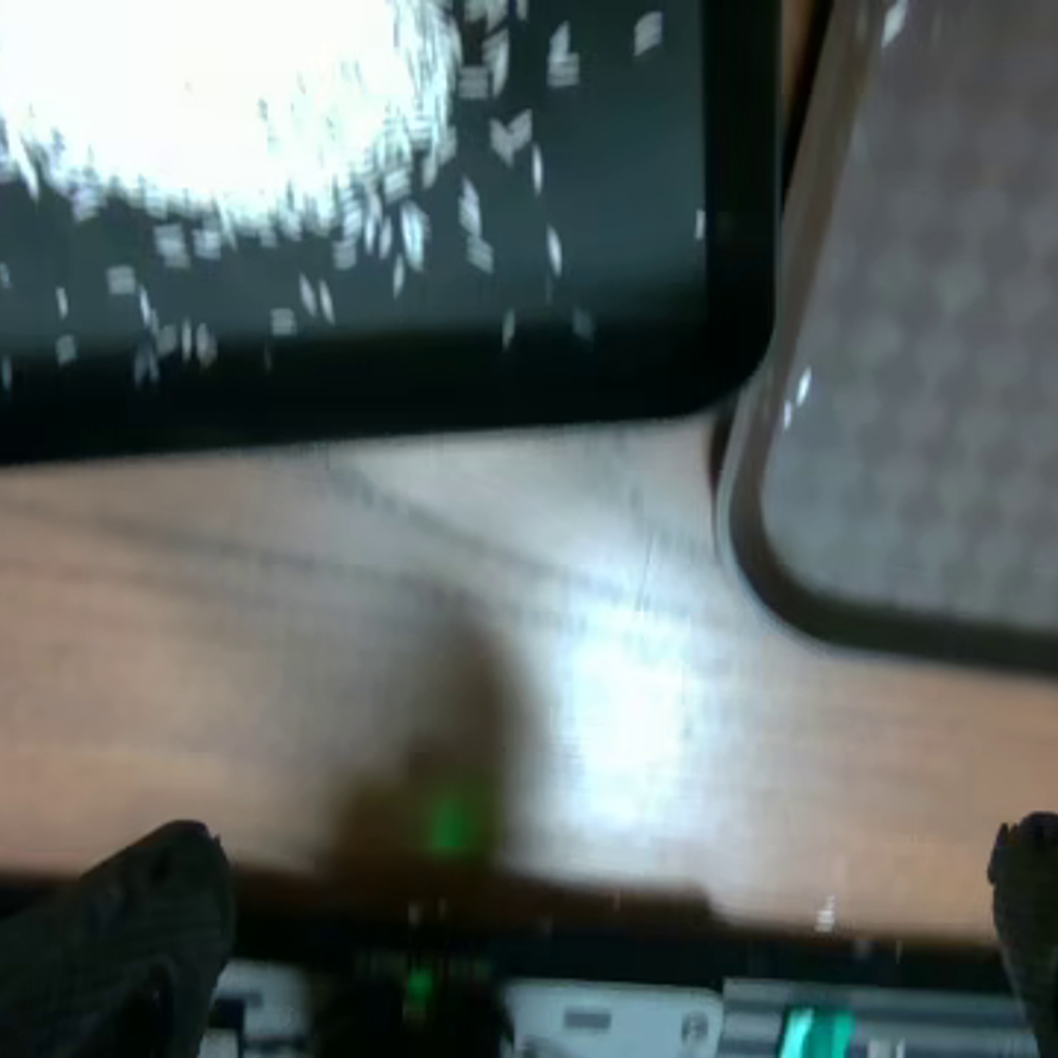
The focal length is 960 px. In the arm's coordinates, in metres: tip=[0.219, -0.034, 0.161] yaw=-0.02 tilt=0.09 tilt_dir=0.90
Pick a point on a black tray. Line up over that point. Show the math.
Black tray: pixel (639, 342)
Spot straight below the gripper: (565, 415)
Gap right in the image ≈ 0.019 m
Gap up in the image ≈ 0.020 m
Image right, in the arm's axes = (cos(yaw), sin(yaw)) = (cos(-0.02), sin(-0.02)) = (1.000, -0.020)
Image up, in the arm's axes = (-sin(yaw), cos(yaw)) = (0.020, 1.000)
Move = gap right * image right + gap up * image up = 0.019 * (1.000, -0.020) + 0.020 * (0.020, 1.000) = (0.019, 0.020) m
New position = tip + move = (0.219, -0.034) + (0.019, 0.020) = (0.238, -0.014) m
Length of the move = sqrt(0.019^2 + 0.020^2) = 0.028 m
Lined up before moving (within 0.02 m)? 0.028 >= 0.02, so no
